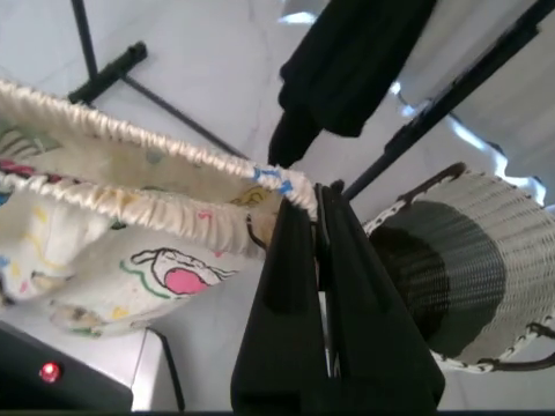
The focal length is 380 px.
<question>Work out how far the point at (215, 68) is from the camera's viewpoint. Reply in plain English.</question>
<answer>Close to 1.189 meters.</answer>
<question>Work out how far the point at (476, 292) is from the camera's viewpoint. Reply in plain English.</question>
<answer>Close to 0.869 meters.</answer>
<question>Work out how far the point at (128, 75) is from the camera's viewpoint. Reply in plain English.</question>
<answer>Close to 1.088 meters.</answer>
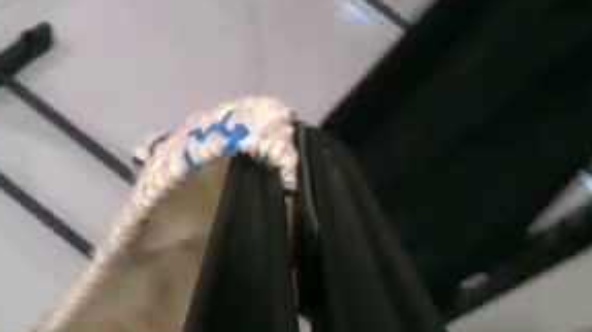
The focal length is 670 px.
<question>Work out how far the point at (271, 3) is from the camera's viewpoint. Reply in plain English.</question>
<answer>Close to 1.386 meters.</answer>
<question>Work out how far the point at (205, 23) is from the camera's viewpoint. Reply in plain English.</question>
<answer>Close to 1.294 meters.</answer>
<question>Work out how far the point at (126, 104) is from the camera's viewpoint. Reply in plain English.</question>
<answer>Close to 1.131 meters.</answer>
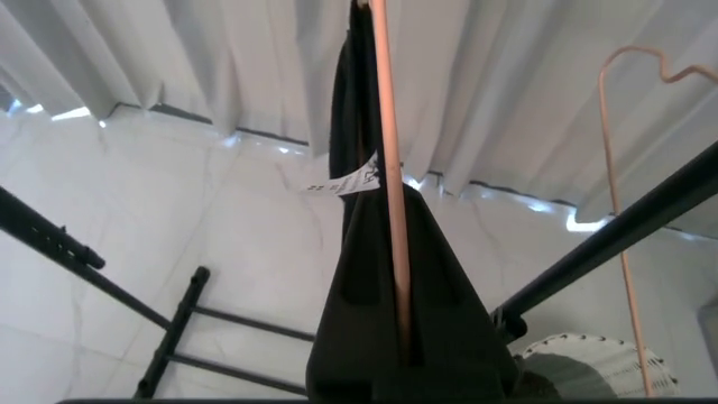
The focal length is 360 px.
<question>Work out how far the point at (118, 255) is from the camera's viewpoint. Reply in plain English.</question>
<answer>Close to 1.194 meters.</answer>
<question>Work out how far the point at (209, 152) is from the camera's viewpoint. Reply in plain English.</question>
<answer>Close to 1.438 meters.</answer>
<question>Work out how far the point at (647, 132) is from the camera's viewpoint. Reply in plain English.</question>
<answer>Close to 1.010 meters.</answer>
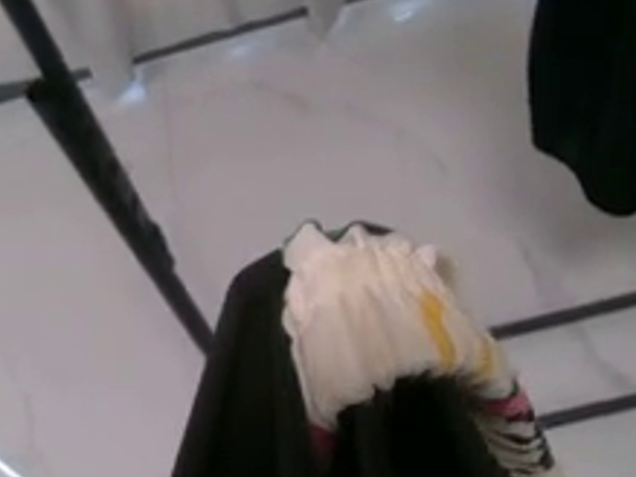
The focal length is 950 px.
<question>Work out how far the point at (161, 440) is from the camera's viewpoint. Reply in plain English.</question>
<answer>Close to 1.316 meters.</answer>
<question>Work out how far the point at (88, 353) is from the camera's viewpoint. Reply in plain English.</question>
<answer>Close to 1.425 meters.</answer>
<question>Work out how far the point at (451, 173) is from the camera's viewpoint. Reply in plain English.</question>
<answer>Close to 1.490 meters.</answer>
